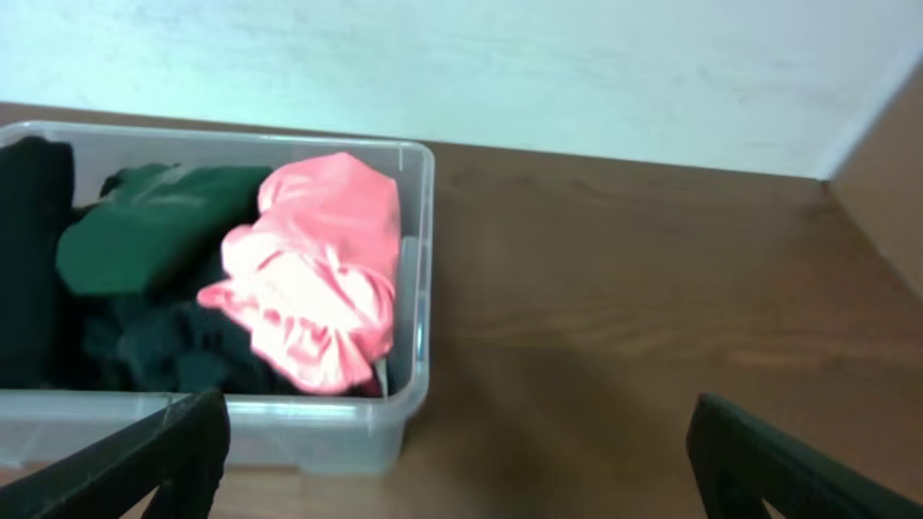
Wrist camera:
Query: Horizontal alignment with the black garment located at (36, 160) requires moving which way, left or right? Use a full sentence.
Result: In the photo, the black garment located at (36, 160) is found to the left of the gripper.
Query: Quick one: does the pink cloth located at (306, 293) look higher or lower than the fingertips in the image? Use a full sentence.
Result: The pink cloth located at (306, 293) is higher in the image.
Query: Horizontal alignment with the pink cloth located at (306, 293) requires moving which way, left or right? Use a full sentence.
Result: In the photo, the pink cloth located at (306, 293) is found to the left of the gripper.
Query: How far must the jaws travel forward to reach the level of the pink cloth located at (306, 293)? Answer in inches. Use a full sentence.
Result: Looking down the gripper's axis, the fingertips are behind the pink cloth located at (306, 293) by 7.5 inches.
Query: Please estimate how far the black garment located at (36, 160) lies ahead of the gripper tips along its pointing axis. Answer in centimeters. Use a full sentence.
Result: Along the gripper's pointing direction, the black garment located at (36, 160) lies ahead of the fingertips by 24.8 centimeters.
